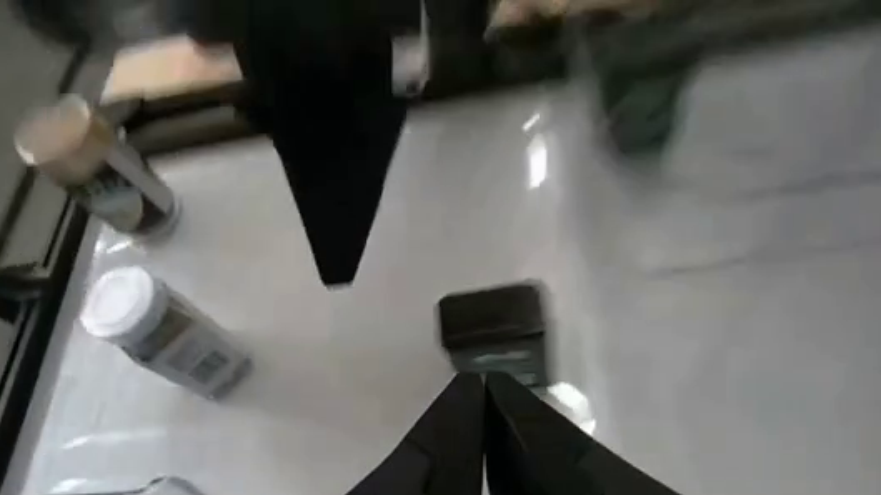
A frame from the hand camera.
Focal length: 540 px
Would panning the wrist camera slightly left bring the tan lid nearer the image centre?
Yes
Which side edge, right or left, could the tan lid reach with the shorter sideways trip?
Left
